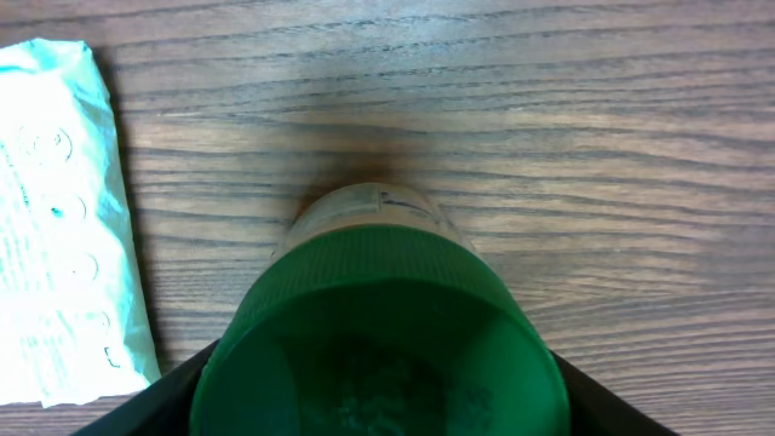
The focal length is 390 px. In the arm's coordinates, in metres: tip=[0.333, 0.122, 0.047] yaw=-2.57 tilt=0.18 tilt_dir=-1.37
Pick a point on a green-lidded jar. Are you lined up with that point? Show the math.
Green-lidded jar: at (380, 344)
Spot straight below the gripper: (374, 271)
Error right in the image ≈ -0.003 m
Error up in the image ≈ 0.022 m (measured parallel to the ground, though from here the point appears below the landing spot)
Image right, in the arm's axes = (cos(yaw), sin(yaw)) = (cos(-2.57), sin(-2.57)) = (-0.841, -0.541)
Image up, in the arm's axes = (-sin(yaw), cos(yaw)) = (0.541, -0.841)
Move = error right × image right + error up × image up = -0.003 × (-0.841, -0.541) + 0.022 × (0.541, -0.841) = (0.014, -0.017) m
Target = tip + move = (0.333, 0.122) + (0.014, -0.017) = (0.347, 0.105) m
Length of the move = √(0.014² + (-0.017)²) = 0.022 m
Lined up (within 0.02 m)? 0.022 ≥ 0.02, so no
